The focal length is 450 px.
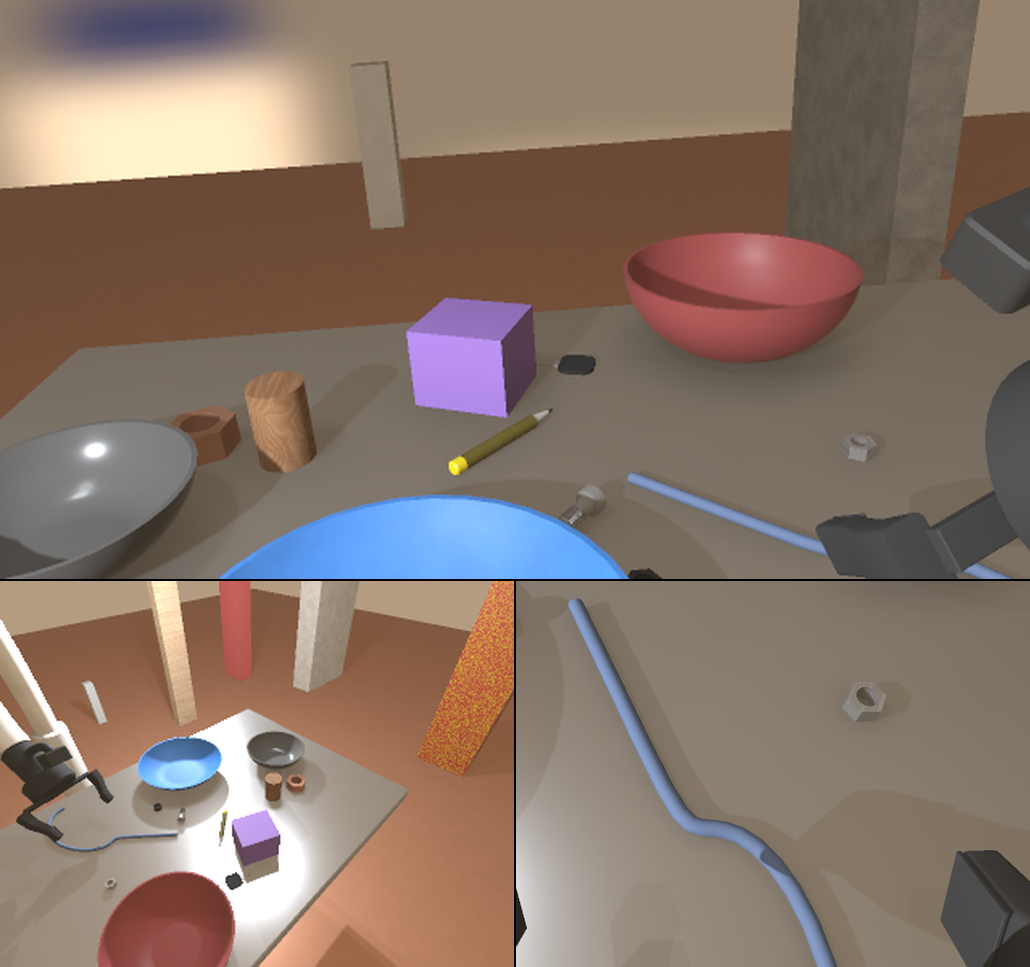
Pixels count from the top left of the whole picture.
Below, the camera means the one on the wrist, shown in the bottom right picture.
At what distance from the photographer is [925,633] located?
241 millimetres

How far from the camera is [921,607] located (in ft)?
0.818

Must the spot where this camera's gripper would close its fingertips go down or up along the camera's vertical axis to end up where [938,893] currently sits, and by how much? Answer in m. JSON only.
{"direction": "down", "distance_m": 0.019}

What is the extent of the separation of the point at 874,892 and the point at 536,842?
125 millimetres

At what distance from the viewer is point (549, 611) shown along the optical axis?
0.200m

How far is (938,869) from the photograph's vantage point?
0.183 m

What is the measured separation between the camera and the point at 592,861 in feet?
0.516

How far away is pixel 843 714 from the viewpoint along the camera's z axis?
0.207m

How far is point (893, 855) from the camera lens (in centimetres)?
18.2

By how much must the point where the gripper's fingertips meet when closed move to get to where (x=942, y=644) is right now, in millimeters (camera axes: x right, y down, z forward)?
(97, -94, 134)

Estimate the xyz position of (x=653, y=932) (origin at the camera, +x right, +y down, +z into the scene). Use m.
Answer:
(-0.041, 0.054, 0.151)

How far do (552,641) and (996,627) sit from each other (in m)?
0.228

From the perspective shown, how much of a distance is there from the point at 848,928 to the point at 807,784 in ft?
0.191

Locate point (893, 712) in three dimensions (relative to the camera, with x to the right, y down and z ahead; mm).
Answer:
(56, -29, 214)

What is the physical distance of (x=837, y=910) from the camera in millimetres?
168

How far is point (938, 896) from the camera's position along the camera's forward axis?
17.8cm

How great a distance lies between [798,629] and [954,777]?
102 mm

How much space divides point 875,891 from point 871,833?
23mm

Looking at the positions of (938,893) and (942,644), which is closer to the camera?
(938,893)

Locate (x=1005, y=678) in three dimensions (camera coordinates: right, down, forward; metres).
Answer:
(0.119, -0.049, 0.238)
